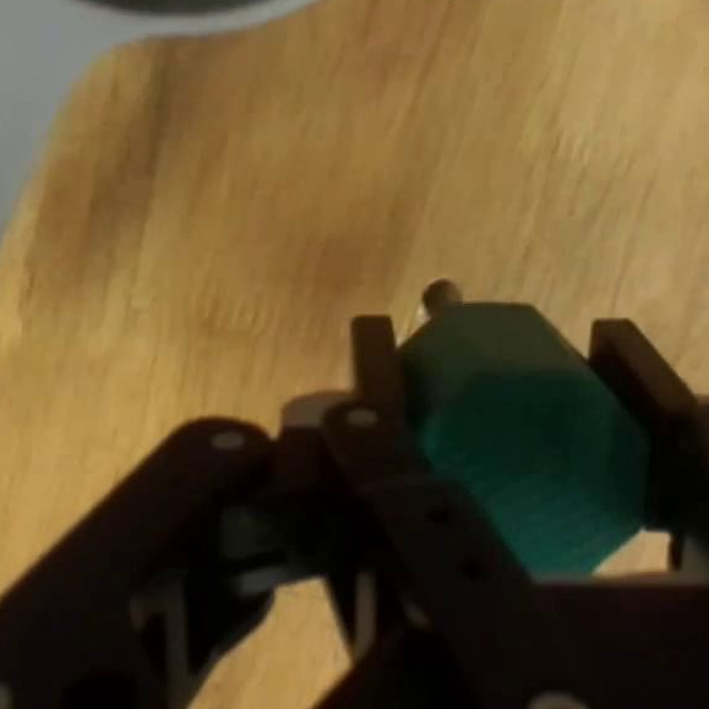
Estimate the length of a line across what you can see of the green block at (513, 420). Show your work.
Physical size ~ 5.0 cm
Opposite edges: (423, 315), (621, 545)
Size in the image = sqrt((621 - 423)**2 + (545 - 315)**2) = 303 px
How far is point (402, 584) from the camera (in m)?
0.09
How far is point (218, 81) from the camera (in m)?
0.19
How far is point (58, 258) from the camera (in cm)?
19.4
